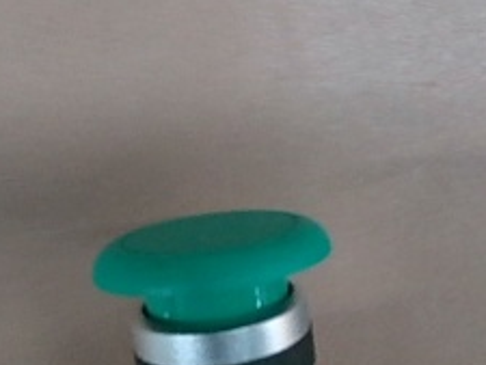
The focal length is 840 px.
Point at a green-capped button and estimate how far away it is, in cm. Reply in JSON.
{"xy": [210, 271], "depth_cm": 12.6}
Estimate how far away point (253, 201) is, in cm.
20.0
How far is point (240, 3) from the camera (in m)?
0.196
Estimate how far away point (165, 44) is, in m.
0.196
